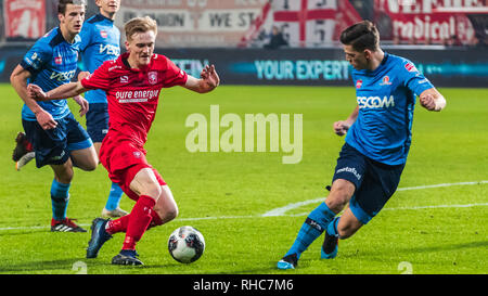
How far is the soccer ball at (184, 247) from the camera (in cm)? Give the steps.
Edges: (186, 225), (186, 263)
Actual size ~ 30.0 cm
Size in pixels = 263 - 225 = 38 px
Focal length ~ 1660 px
Distance from the camera = focal length * actual size / size in pixels = 1660 * 30.0 / 38 = 1310.5 cm
